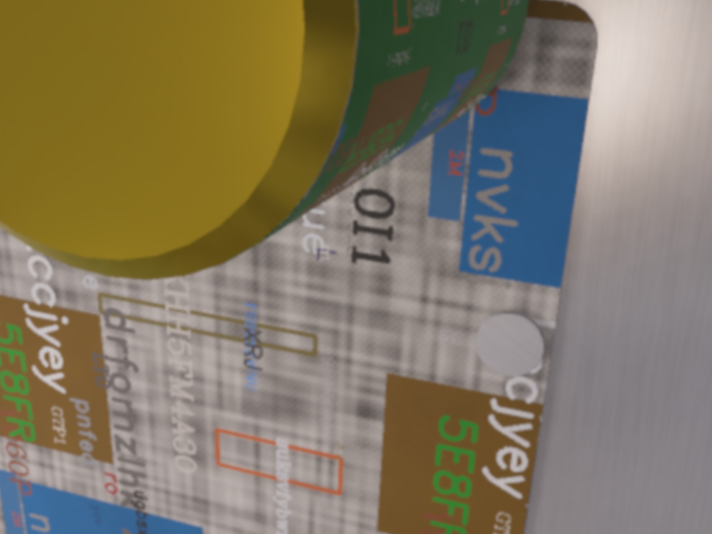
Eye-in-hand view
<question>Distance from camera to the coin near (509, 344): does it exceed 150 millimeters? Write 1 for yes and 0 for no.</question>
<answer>1</answer>
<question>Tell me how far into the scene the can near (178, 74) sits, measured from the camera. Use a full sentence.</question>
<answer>From where the picture was taken, the can near (178, 74) is about 90 millimeters away.</answer>
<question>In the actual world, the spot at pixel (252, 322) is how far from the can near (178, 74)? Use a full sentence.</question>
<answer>The can near (178, 74) lies at a distance from the spot at pixel (252, 322) of about 161 millimeters.</answer>
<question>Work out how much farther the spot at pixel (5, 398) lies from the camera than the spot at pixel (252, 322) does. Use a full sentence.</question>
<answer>Taking the spot at pixel (252, 322) as the reference, the spot at pixel (5, 398) is farther away by 47 millimeters.</answer>
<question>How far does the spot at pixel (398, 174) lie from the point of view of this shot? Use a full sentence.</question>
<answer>In this image, the depth of the spot at pixel (398, 174) is roughly 214 millimeters.</answer>
